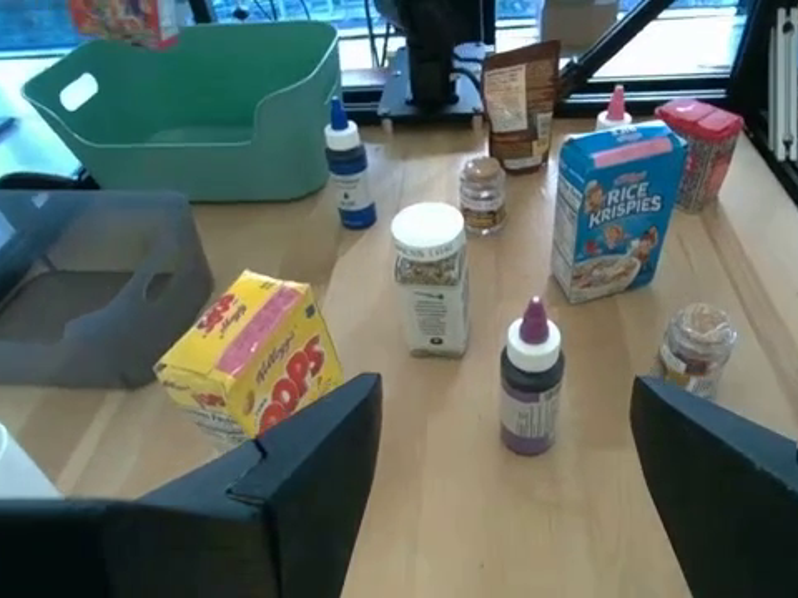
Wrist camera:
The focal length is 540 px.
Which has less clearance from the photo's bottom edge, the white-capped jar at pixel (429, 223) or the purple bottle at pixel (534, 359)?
the purple bottle
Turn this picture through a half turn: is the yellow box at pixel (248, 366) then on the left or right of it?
right
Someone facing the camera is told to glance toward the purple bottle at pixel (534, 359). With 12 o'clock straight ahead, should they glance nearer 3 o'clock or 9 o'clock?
9 o'clock
